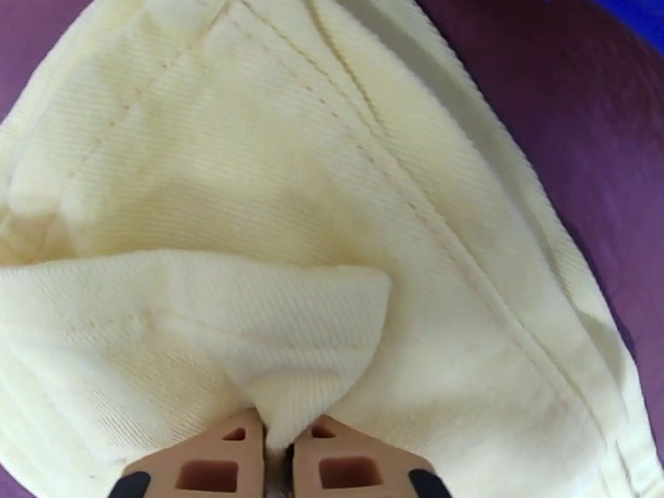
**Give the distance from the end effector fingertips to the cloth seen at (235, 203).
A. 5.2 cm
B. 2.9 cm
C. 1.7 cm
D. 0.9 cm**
A

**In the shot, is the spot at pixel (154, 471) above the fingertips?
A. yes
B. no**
B

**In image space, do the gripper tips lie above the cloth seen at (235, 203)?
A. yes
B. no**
B

